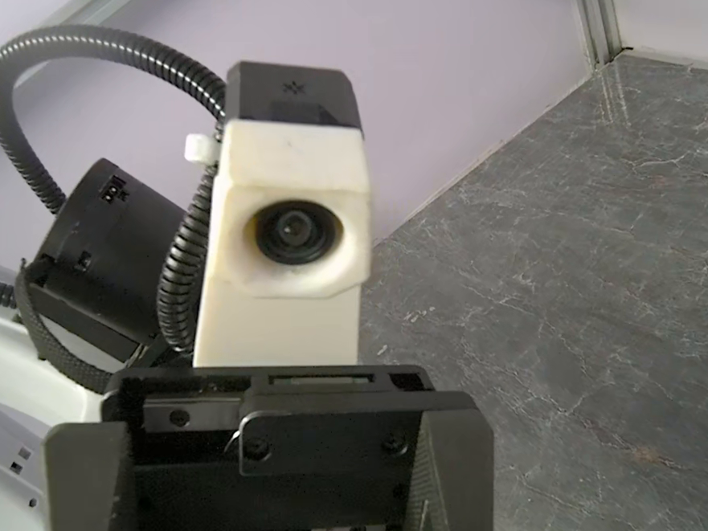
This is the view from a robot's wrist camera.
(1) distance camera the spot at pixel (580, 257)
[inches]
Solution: 20.9 inches
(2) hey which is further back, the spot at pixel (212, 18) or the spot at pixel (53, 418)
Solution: the spot at pixel (212, 18)
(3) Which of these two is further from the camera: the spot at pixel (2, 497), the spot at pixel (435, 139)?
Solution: the spot at pixel (435, 139)
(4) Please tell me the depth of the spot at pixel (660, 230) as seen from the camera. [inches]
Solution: 19.9 inches
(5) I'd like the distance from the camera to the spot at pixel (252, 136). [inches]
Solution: 4.6 inches
